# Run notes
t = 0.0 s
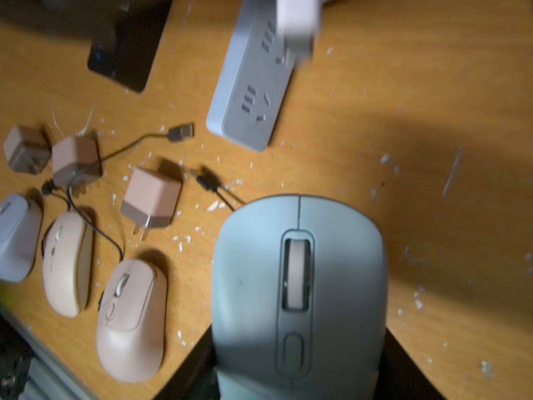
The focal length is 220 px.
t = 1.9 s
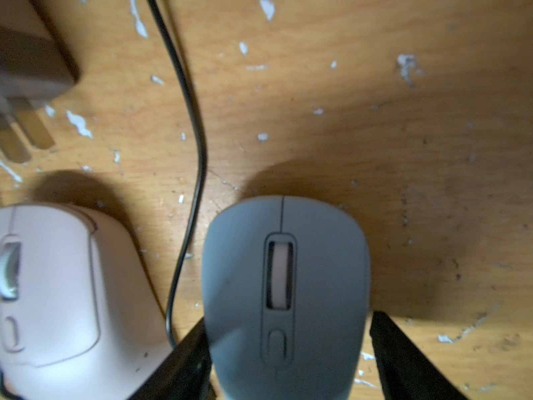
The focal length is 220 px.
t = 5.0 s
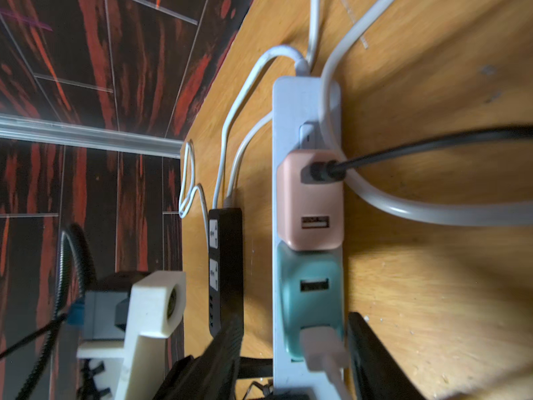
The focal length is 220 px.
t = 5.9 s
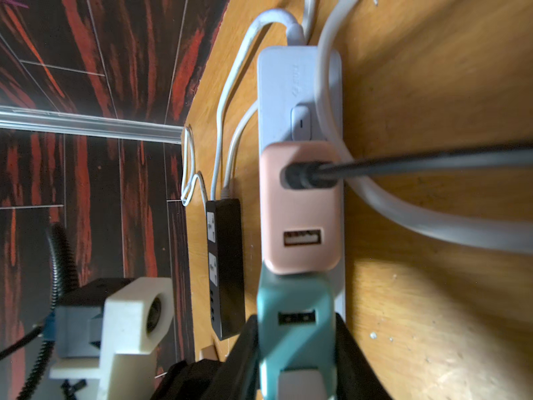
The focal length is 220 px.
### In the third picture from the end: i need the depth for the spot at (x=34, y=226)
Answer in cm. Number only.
8.9

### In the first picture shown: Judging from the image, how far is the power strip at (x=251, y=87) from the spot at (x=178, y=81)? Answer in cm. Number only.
11.8

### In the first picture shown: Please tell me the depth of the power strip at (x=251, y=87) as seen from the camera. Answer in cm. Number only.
16.2

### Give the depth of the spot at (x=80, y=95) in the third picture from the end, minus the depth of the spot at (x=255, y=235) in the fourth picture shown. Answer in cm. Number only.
-15.4

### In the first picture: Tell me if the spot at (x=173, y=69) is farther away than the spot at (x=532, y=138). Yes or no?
yes

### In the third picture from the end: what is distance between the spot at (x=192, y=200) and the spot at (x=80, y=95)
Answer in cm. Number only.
5.4

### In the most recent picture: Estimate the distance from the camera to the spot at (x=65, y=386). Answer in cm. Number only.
13.4

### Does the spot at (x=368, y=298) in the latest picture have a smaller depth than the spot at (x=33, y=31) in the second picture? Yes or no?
no

